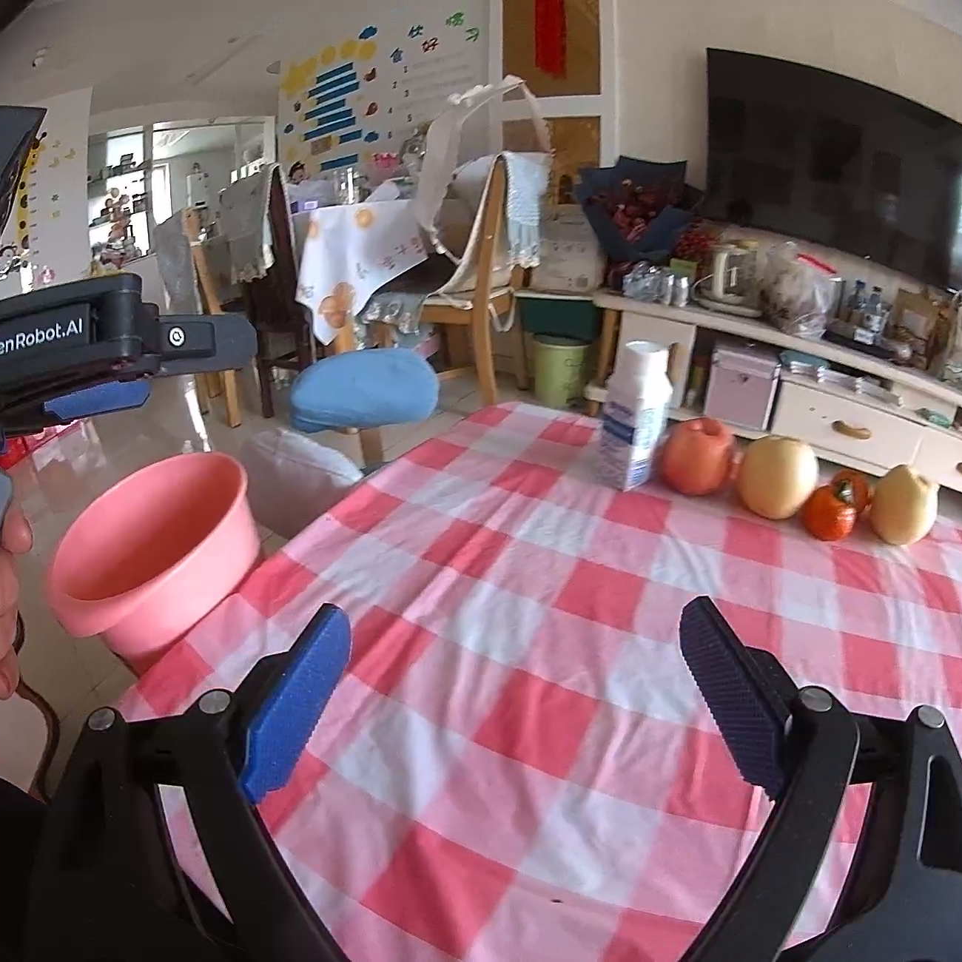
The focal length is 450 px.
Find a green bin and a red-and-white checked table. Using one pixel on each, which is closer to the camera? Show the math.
Green bin: pixel (559, 365), depth ≈ 158.3 cm
Red-and-white checked table: pixel (536, 666), depth ≈ 25.8 cm
Comparison: 25.8 < 158.3
Closer to the camera: red-and-white checked table
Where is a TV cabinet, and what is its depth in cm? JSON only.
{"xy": [820, 417], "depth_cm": 118.0}
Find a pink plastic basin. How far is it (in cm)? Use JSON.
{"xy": [157, 539], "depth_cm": 36.1}
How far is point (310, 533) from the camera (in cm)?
34.9
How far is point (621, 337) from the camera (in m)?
1.385
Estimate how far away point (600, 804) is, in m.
0.182
